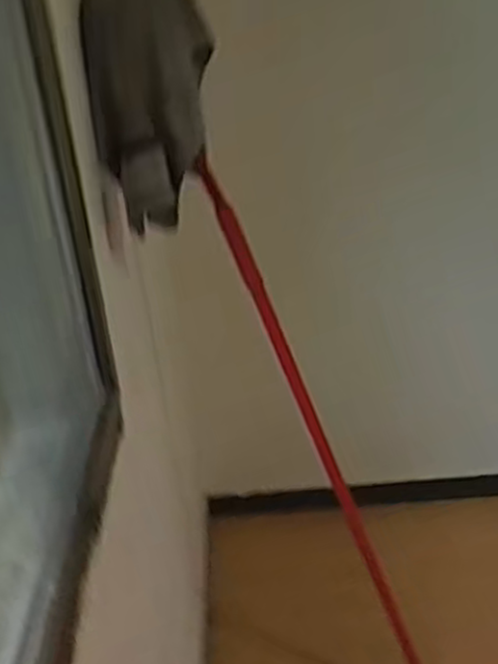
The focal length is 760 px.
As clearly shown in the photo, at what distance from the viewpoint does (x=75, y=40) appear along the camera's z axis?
1020 mm

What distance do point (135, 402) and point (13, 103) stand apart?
77.3 cm

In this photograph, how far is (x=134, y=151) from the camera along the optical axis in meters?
1.046

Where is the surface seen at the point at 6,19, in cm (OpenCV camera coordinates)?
(-23.8, -29.9, 78.3)

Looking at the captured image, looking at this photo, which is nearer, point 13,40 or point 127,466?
point 13,40

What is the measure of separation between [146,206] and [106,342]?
22.4 centimetres

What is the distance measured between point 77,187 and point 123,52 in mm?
222

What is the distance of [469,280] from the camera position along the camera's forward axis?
1069 millimetres

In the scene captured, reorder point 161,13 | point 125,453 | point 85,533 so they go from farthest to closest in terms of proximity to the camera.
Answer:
1. point 125,453
2. point 161,13
3. point 85,533

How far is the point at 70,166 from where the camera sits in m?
0.886

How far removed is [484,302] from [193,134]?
0.476 meters

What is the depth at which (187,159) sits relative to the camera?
3.590ft

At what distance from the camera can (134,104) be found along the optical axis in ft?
3.345

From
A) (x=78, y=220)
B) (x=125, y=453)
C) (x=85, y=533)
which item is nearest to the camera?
(x=85, y=533)

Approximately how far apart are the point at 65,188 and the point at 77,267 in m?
0.089

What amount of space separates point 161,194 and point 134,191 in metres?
0.038

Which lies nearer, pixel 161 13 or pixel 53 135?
pixel 53 135

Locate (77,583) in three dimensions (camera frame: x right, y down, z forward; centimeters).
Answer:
(-16.6, 24.3, 69.8)

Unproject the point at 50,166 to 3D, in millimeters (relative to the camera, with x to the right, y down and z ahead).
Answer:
(-219, -179, 859)

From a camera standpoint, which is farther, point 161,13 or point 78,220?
point 161,13

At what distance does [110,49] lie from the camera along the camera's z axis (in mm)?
1016

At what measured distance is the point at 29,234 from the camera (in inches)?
36.10

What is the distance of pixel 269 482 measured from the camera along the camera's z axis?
226.4 centimetres
